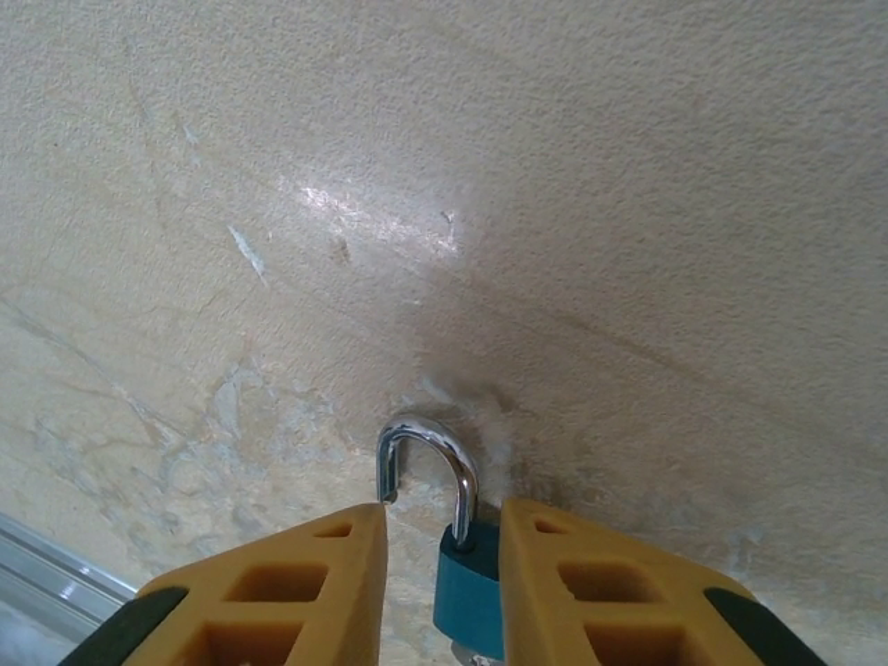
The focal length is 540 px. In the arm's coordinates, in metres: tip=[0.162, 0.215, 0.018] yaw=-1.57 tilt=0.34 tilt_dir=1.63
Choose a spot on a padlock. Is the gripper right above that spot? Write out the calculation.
Padlock: pixel (466, 616)
Going straight down, the gripper lands at: (461, 515)
Gap right in the picture: about 0.003 m
Gap up in the picture: about -0.017 m
Picture right, in the arm's axes = (cos(yaw), sin(yaw)) = (cos(-1.57), sin(-1.57)) = (0.001, -1.000)
Picture up, in the arm's axes = (-sin(yaw), cos(yaw)) = (1.000, 0.001)
Move = gap right * picture right + gap up * picture up = 0.003 * (0.001, -1.000) + (-0.017) * (1.000, 0.001) = (-0.017, -0.003) m
Goal = tip + move = (0.162, 0.215) + (-0.017, -0.003) = (0.145, 0.212) m
Length of the move = sqrt((-0.017)^2 + (-0.003)^2) = 0.017 m
Lined up (within 0.02 m)? 0.017 < 0.02, so yes
